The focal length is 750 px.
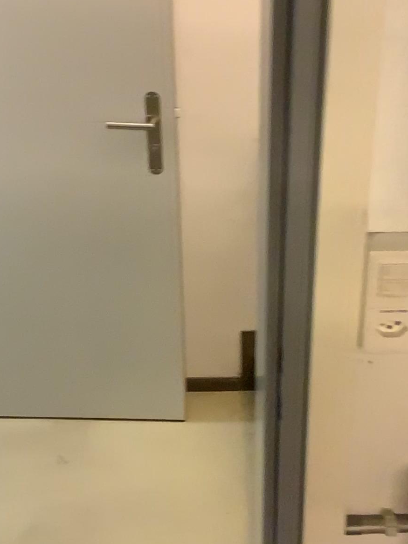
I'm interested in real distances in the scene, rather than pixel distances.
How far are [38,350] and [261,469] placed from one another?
1474 mm

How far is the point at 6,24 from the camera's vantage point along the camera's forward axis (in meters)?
1.98

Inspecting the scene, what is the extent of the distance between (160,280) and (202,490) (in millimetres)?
629

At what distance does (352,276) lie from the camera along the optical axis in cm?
86

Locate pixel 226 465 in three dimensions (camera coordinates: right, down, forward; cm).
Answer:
(7, 59, 228)

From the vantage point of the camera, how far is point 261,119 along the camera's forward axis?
165 cm

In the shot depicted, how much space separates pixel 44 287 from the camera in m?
2.32

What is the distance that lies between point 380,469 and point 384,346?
0.23 m

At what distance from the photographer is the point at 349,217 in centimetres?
83

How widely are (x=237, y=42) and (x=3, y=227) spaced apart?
0.88 meters

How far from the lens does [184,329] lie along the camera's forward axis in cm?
250

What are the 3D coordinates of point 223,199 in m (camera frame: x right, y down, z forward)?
(0.06, -0.23, 2.34)

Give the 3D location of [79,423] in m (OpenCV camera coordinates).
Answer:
(-0.41, 0.50, 2.49)

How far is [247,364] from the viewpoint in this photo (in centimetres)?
256

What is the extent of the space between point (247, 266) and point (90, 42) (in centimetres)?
87

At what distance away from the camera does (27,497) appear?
2171mm

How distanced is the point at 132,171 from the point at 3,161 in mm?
371

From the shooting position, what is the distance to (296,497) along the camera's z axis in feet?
3.32
